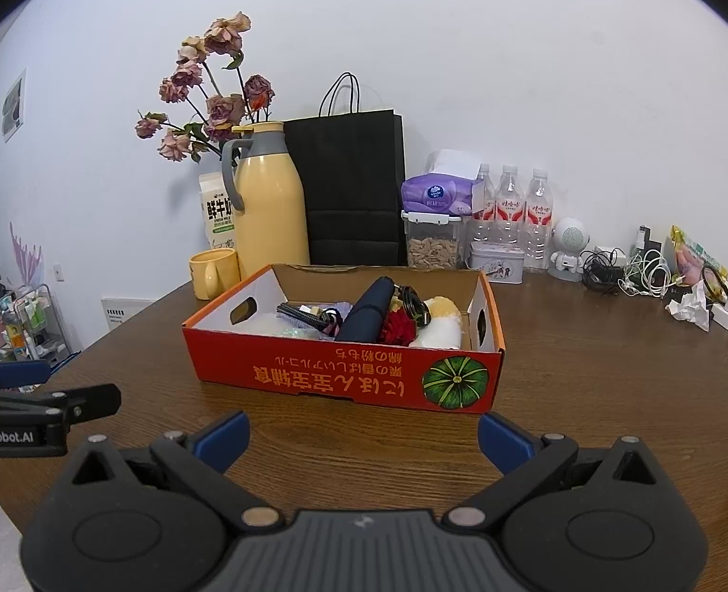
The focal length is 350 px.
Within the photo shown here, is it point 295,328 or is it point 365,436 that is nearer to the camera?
point 365,436

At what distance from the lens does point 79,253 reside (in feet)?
3.70

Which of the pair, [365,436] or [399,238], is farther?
[399,238]

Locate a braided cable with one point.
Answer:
[302,315]

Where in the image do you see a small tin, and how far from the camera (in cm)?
[496, 264], 63.2 cm

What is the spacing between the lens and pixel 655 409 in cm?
27.5

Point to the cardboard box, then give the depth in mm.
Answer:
[316, 371], 324 mm

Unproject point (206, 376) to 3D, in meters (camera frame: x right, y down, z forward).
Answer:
(-0.182, 0.089, 0.369)

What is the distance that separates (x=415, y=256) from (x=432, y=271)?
0.610ft

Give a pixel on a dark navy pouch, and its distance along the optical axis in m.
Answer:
[366, 315], 0.353 m

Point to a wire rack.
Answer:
(31, 320)

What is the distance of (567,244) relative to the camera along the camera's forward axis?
644 mm

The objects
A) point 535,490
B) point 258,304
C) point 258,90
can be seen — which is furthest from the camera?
point 258,90

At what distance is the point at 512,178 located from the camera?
667 mm

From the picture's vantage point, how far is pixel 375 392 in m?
0.32

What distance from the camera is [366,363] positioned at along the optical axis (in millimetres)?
307

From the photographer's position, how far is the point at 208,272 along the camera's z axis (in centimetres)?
57.0

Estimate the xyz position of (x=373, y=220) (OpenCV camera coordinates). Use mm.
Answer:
(19, -149, 687)

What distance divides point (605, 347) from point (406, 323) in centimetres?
30.1

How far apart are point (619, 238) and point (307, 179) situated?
0.71 meters

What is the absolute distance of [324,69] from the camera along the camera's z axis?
693 millimetres

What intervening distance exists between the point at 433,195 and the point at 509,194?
7.56 inches
